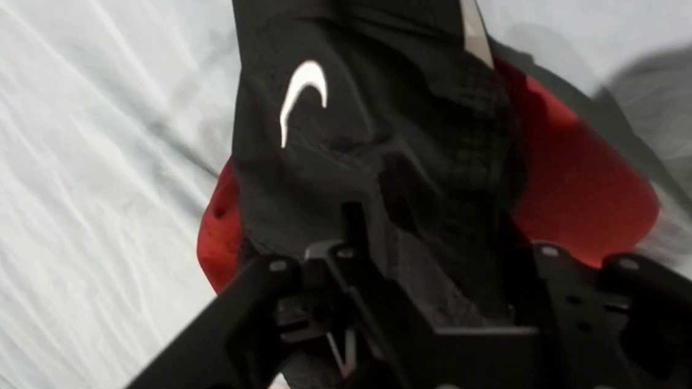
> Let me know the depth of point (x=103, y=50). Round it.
The distance between the lens and point (x=103, y=50) is 30 centimetres.
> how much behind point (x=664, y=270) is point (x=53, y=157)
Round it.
Along the optical axis, point (x=53, y=157) is offset behind point (x=664, y=270) by 26 centimetres.
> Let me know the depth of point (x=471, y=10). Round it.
Looking through the camera, point (x=471, y=10) is about 18 centimetres away.
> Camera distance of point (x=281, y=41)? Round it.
Point (x=281, y=41) lies at roughly 18 centimetres from the camera.
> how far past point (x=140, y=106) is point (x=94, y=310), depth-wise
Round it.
Subtracting the depth of point (x=140, y=106) from that of point (x=94, y=310) gives 18 centimetres.
